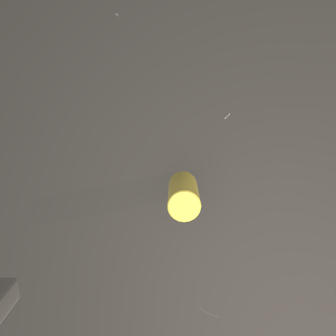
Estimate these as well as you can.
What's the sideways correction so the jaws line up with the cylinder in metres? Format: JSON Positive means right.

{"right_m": 0.004}

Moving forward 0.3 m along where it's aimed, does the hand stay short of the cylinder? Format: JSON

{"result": false}

